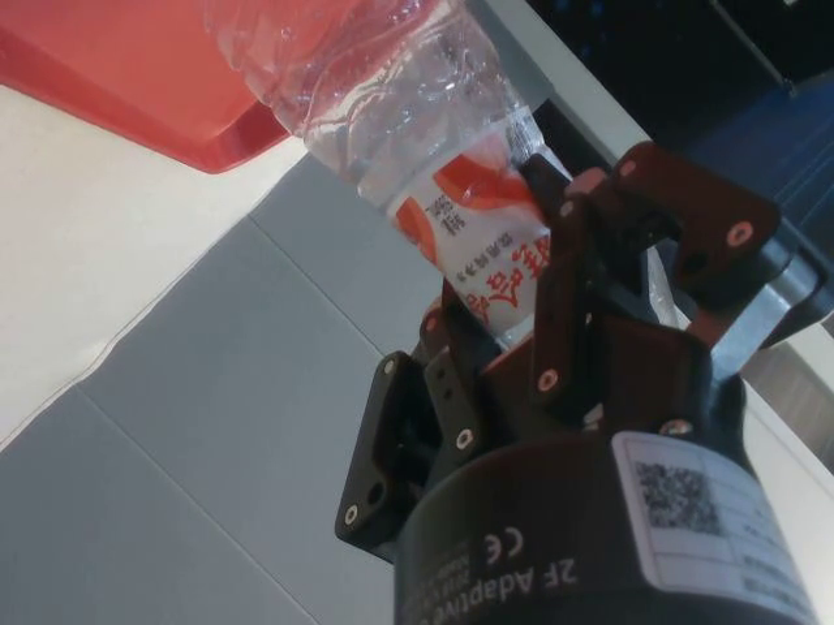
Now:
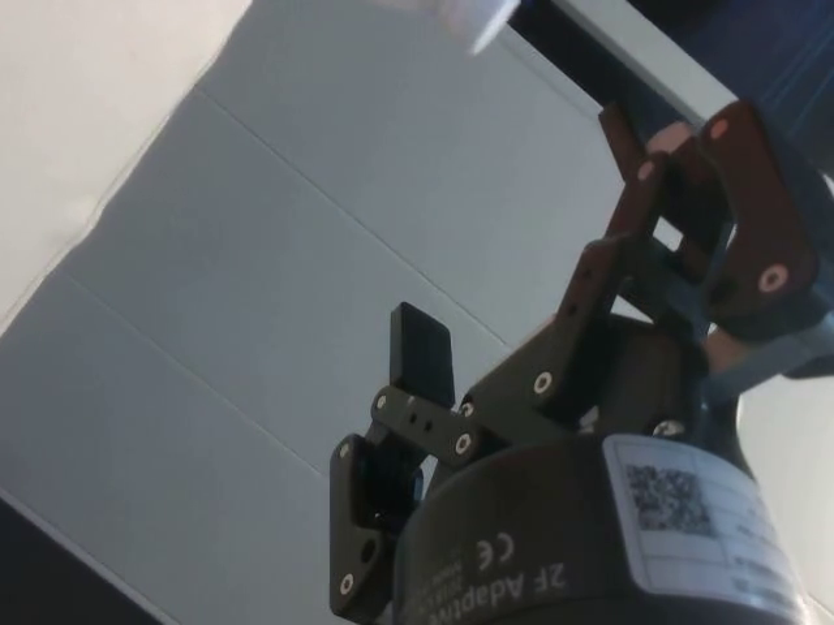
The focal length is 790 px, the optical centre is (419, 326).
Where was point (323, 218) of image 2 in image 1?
[320, 320]
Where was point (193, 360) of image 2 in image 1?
[161, 452]
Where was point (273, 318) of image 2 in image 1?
[252, 417]
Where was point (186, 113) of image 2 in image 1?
hidden
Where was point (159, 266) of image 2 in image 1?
[138, 350]
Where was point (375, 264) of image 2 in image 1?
[368, 374]
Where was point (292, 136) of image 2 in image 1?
[298, 233]
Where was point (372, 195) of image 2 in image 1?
[373, 303]
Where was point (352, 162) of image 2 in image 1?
[357, 267]
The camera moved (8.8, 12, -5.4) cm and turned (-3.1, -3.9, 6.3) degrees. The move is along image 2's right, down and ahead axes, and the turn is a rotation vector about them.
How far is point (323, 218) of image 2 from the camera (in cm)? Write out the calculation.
Same point in image 1: (320, 320)
Lens distortion: small
Without the rotation = (320, 320) rotated by (3.1, 3.9, -6.3) degrees = (372, 285)
Parallax in y = 285 - 218 = 67 px
Pixels from centre = 285 - 326 = -41 px
Depth = (focal length * move down - pixels from centre * move ahead) / parallax = (790 * 12 - (-41) * (-5.4)) / 67 = (9480 - 221.4) / 67 = 9258.6 / 67 = 138.2 cm
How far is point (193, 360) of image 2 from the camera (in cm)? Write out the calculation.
Same point in image 1: (161, 452)
Lens distortion: small
Without the rotation = (161, 452) rotated by (3.1, 3.9, -6.3) degrees = (234, 430)
Parallax in y = 430 - 360 = 70 px
Pixels from centre = 430 - 326 = 104 px
Depth = (focal length * move down - pixels from centre * move ahead) / parallax = (790 * 12 - 104 * (-5.4)) / 70 = (9480 - (-561.6)) / 70 = 10041.6 / 70 = 143.5 cm
